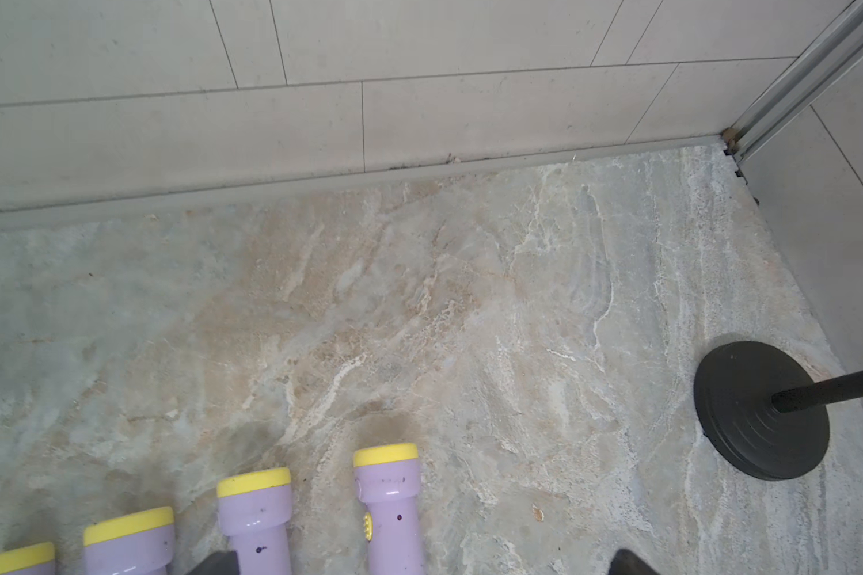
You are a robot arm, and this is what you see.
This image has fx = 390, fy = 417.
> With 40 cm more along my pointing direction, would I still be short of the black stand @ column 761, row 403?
no
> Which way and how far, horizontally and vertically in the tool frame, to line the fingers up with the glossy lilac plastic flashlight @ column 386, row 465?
left: 2.3 cm / down: 9.2 cm
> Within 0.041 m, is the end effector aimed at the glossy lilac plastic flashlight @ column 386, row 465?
no
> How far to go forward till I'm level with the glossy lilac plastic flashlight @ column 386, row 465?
13.0 cm
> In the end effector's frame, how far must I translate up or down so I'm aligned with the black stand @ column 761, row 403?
down: 10.2 cm
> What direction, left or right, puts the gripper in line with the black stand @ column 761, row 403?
right
